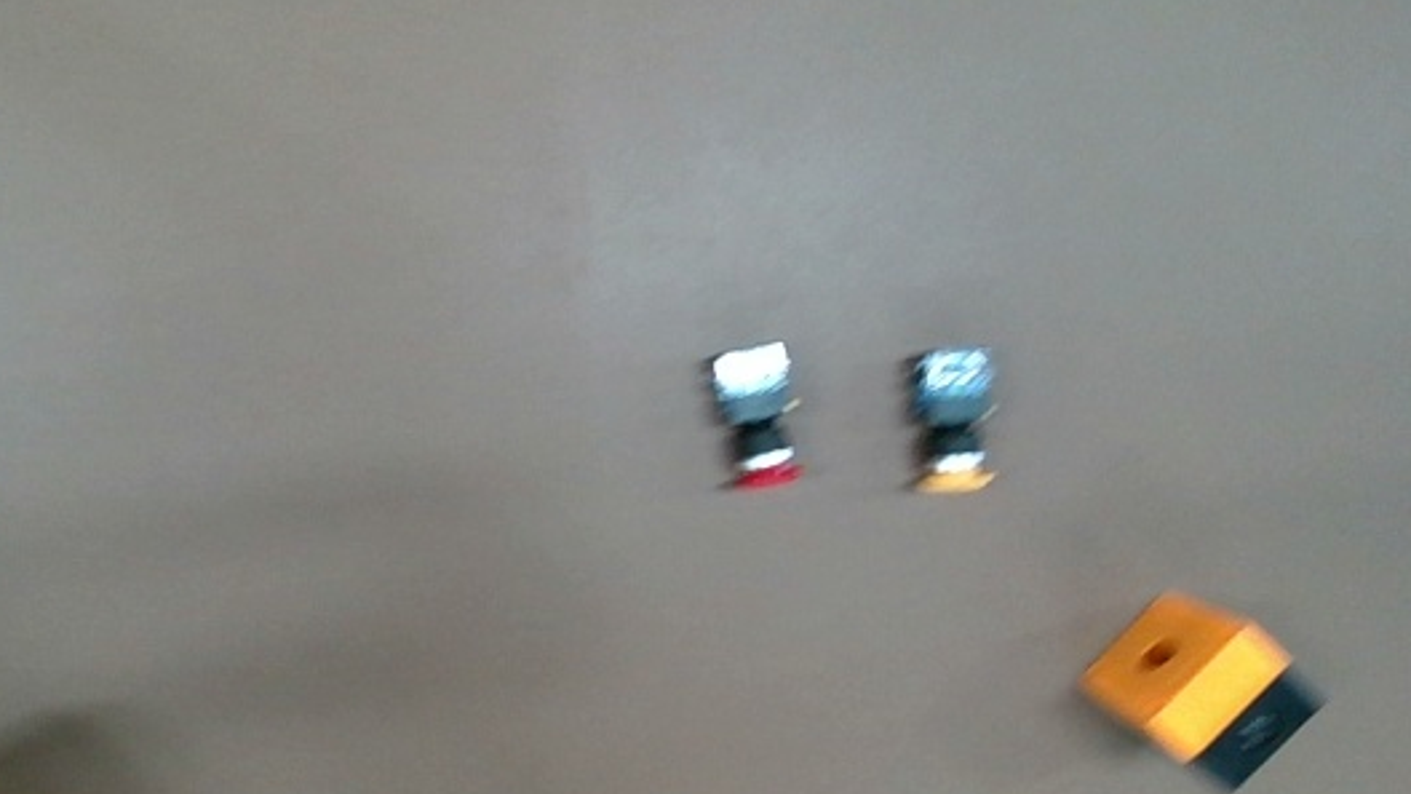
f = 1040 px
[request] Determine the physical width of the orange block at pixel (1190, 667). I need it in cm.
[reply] 8.1
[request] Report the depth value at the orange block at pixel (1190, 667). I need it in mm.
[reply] 554
